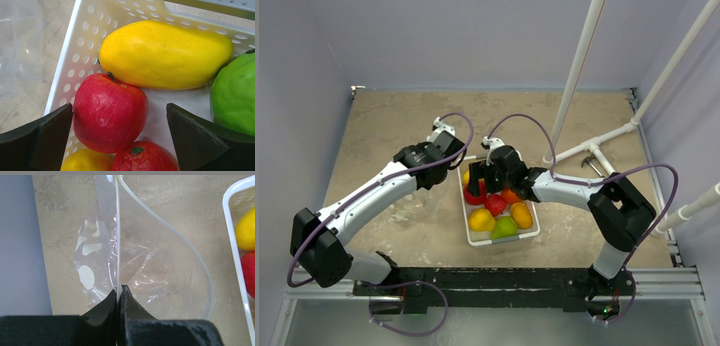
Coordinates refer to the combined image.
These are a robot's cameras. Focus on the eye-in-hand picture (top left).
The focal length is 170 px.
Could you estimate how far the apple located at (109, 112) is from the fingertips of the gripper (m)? 0.016 m
